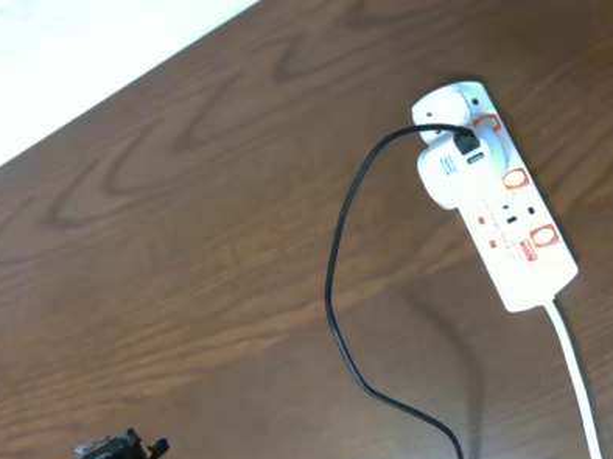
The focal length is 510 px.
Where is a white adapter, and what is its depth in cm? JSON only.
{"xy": [476, 178], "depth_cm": 40.0}
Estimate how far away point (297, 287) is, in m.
0.495
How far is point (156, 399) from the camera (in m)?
0.527
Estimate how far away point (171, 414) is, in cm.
51.9
